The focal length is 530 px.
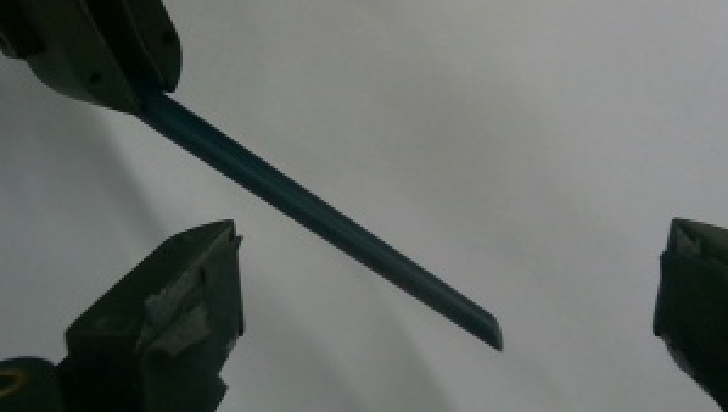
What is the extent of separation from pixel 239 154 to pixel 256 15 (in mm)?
122

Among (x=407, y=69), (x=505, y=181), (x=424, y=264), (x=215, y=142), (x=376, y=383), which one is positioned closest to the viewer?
(x=215, y=142)

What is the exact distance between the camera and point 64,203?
0.168 m

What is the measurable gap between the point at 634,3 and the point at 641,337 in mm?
178

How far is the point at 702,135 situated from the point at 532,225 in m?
0.103

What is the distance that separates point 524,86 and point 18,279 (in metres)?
0.193

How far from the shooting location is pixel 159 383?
0.070 m

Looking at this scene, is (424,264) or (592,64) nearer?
(424,264)

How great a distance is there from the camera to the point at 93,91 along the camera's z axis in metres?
0.114

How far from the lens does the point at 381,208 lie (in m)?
0.183

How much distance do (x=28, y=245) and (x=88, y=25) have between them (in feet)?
0.272

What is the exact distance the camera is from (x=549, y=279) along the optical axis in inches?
7.03

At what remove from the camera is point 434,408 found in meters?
0.152

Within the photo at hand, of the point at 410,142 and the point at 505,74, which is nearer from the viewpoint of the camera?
the point at 410,142

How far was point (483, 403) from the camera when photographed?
155 millimetres

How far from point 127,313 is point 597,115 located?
0.676ft

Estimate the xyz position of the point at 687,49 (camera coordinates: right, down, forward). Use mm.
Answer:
(159, -77, 252)

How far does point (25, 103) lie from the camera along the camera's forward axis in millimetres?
183

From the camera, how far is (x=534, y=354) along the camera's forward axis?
0.164 meters

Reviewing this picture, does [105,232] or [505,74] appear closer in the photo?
[105,232]

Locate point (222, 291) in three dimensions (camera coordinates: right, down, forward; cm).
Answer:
(-2.4, 1.5, 9.1)

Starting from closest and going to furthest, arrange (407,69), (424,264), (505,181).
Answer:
(424,264) → (505,181) → (407,69)

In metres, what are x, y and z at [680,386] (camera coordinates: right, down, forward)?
(0.105, 0.060, 0.166)
